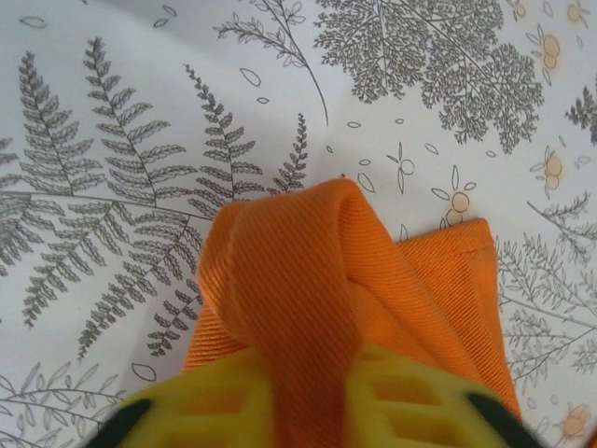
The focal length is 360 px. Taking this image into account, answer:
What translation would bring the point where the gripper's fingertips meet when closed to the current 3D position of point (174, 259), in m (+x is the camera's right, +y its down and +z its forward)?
(-0.045, -0.023, 0.031)

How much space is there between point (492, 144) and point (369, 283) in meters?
0.105

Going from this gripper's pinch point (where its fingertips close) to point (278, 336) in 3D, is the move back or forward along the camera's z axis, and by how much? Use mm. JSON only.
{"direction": "back", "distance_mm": 20}

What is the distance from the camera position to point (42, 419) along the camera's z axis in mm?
112

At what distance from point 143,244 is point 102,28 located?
71mm

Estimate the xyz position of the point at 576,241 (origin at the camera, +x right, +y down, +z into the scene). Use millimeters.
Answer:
(143, 9, 186)

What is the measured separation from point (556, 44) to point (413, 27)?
85 mm

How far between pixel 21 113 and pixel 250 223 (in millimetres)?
87

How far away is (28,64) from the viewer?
110 mm

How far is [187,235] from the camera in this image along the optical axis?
126 mm

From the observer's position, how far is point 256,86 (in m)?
0.133

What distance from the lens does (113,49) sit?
0.386 feet

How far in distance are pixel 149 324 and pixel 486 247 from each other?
0.140 meters

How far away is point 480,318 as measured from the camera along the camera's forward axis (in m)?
0.152

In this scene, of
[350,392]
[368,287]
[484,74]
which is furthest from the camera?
[484,74]

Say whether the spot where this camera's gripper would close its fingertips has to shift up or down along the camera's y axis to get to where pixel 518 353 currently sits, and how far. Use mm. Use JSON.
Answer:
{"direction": "down", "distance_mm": 28}

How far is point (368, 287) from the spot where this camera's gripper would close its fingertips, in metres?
0.030

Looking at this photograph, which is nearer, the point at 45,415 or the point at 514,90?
the point at 45,415

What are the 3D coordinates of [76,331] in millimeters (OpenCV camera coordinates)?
(-72, 34, 115)

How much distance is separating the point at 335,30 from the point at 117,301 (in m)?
0.128

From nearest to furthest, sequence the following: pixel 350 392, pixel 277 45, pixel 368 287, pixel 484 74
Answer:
pixel 350 392
pixel 368 287
pixel 277 45
pixel 484 74

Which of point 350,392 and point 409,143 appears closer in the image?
point 350,392

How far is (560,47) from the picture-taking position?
0.181 m

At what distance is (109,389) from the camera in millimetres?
118

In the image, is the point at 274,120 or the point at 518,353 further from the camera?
the point at 518,353

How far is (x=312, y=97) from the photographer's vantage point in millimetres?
140

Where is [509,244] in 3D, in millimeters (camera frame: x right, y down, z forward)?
(99, 9, 172)
